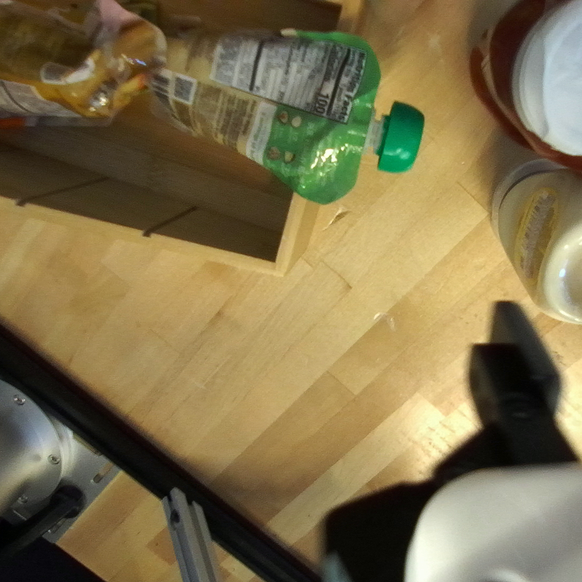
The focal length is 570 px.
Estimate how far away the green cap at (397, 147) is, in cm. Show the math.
Actual span ≈ 3.1 cm
Opposite edges: (392, 172), (408, 104)
Apparent span = sqrt((408 - 392)^2 + (172 - 104)^2) = 70 px
Distance = focal length * actual span / apparent span = 570 * 3.1 / 70 = 25.2 cm
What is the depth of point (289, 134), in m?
0.279
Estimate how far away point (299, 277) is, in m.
0.379
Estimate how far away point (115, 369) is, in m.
0.425
